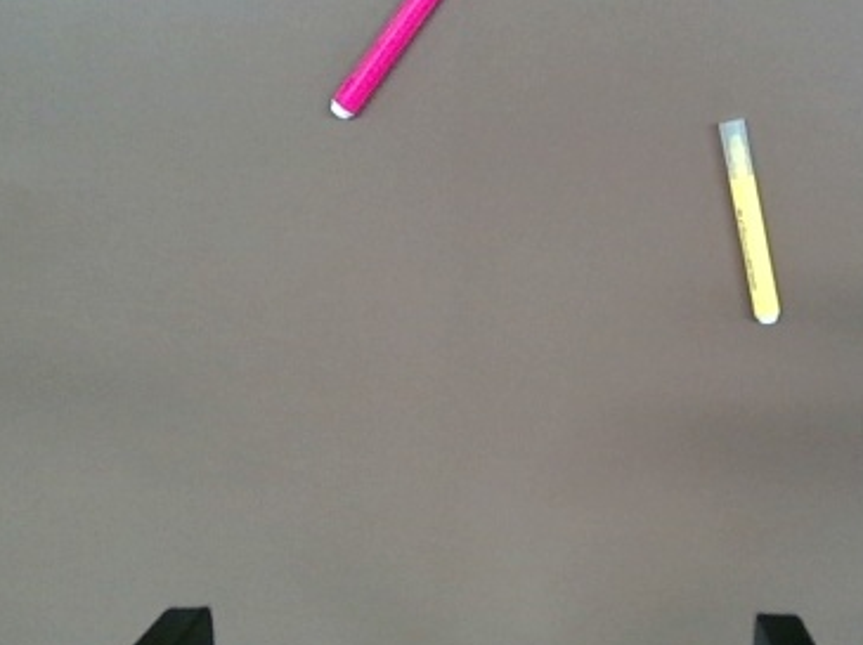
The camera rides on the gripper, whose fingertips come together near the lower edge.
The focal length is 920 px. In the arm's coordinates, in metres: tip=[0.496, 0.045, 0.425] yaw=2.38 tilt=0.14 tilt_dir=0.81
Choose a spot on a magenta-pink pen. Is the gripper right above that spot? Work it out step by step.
Magenta-pink pen: pixel (419, 3)
Where the gripper would land: (530, 225)
Gap right in the image ~ -0.063 m
Gap up in the image ~ 0.134 m
Image right, in the arm's axes = (cos(yaw), sin(yaw)) = (cos(2.38), sin(2.38)) = (-0.724, 0.690)
Image up, in the arm's axes = (-sin(yaw), cos(yaw)) = (-0.690, -0.724)
Move = gap right * image right + gap up * image up = -0.063 * (-0.724, 0.690) + 0.134 * (-0.690, -0.724) = (-0.047, -0.140) m
Target = tip + move = (0.496, 0.045) + (-0.047, -0.140) = (0.449, -0.095) m
Length of the move = sqrt((-0.047)**2 + (-0.140)**2) = 0.148 m
Lined up (within 0.02 m)? 0.148 >= 0.02, so no
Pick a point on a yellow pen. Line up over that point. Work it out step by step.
Yellow pen: pixel (734, 133)
Where the gripper would land: (530, 225)
Gap right in the image ~ 0.127 m
Gap up in the image ~ 0.057 m
Image right, in the arm's axes = (cos(yaw), sin(yaw)) = (cos(2.38), sin(2.38)) = (-0.724, 0.690)
Image up, in the arm's axes = (-sin(yaw), cos(yaw)) = (-0.690, -0.724)
Move = gap right * image right + gap up * image up = 0.127 * (-0.724, 0.690) + 0.057 * (-0.690, -0.724) = (-0.131, 0.046) m
Target = tip + move = (0.496, 0.045) + (-0.131, 0.046) = (0.365, 0.091) m
Length of the move = sqrt((-0.131)**2 + 0.046**2) = 0.139 m
Lined up before the move (within 0.02 m)? 0.139 >= 0.02, so no
